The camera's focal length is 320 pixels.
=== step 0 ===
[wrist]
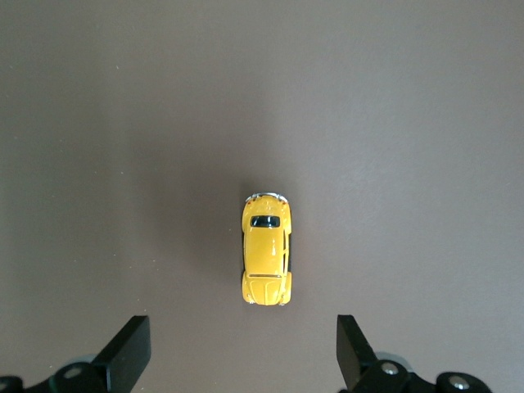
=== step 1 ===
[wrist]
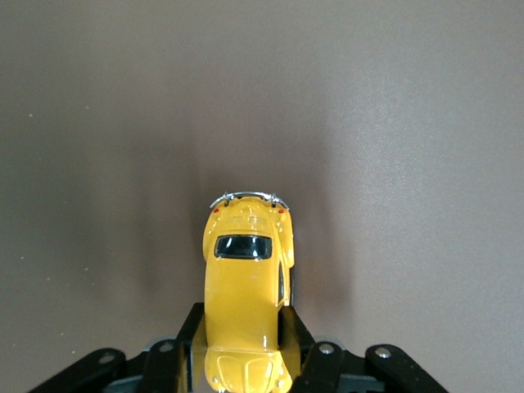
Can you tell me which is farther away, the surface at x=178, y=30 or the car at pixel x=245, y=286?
The surface at x=178, y=30 is the farther one.

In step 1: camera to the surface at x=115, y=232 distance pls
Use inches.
Maybe 7.2 inches.

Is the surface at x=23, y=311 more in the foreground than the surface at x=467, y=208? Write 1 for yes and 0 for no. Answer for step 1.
0

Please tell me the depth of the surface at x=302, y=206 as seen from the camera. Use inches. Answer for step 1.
Close to 6.5 inches.

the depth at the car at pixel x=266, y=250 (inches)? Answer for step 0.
Its depth is about 10.8 inches.

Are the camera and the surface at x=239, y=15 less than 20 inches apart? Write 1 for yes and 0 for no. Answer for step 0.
1

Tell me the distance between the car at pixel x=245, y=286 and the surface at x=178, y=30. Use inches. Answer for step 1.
My estimate is 5.3 inches.

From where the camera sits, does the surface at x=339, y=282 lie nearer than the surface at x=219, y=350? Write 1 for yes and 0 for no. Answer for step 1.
0

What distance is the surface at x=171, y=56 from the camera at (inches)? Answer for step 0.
Roughly 11.8 inches from the viewpoint.

